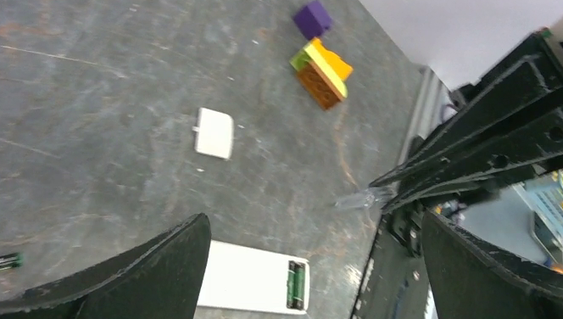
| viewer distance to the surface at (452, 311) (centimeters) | 11 |
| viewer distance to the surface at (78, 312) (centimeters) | 7 |
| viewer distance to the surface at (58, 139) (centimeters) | 30 |
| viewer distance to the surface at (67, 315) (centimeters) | 7 |
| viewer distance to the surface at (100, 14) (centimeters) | 35 |
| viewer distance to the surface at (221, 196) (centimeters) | 36 |
